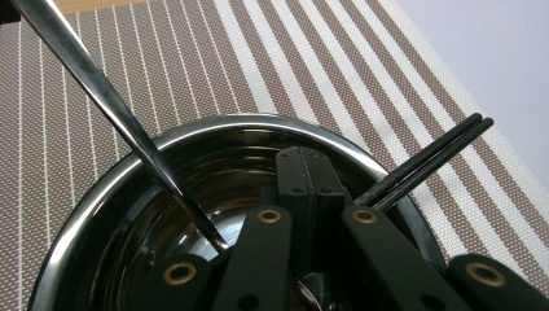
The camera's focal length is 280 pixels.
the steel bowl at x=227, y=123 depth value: 119 millimeters
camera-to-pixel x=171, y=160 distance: 115 millimeters
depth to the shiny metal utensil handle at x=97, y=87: 100 millimeters
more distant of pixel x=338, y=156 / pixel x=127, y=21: pixel x=127, y=21
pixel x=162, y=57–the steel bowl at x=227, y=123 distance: 115 millimeters
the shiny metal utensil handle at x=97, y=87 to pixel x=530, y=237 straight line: 230 millimeters
